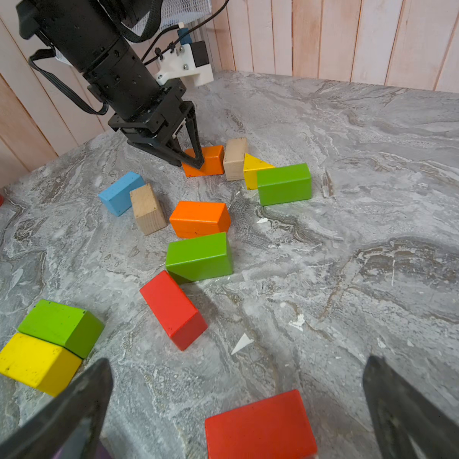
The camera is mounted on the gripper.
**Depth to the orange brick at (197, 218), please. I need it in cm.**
about 27.6 centimetres

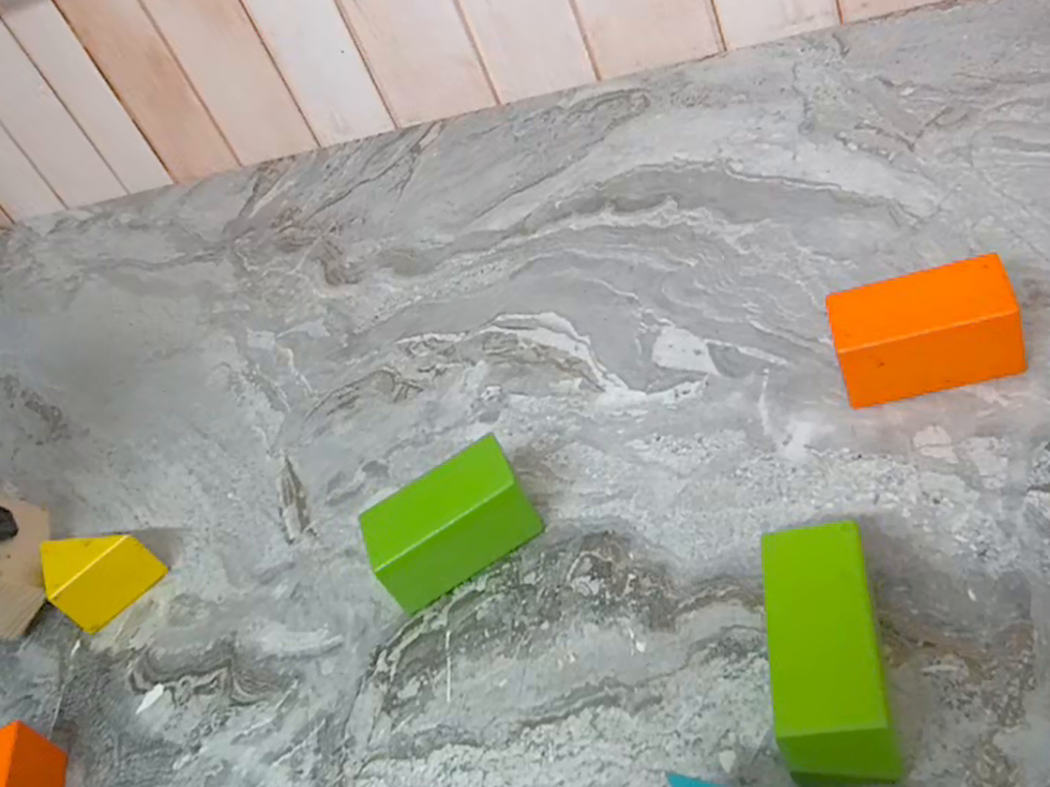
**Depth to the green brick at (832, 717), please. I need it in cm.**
about 25.6 centimetres

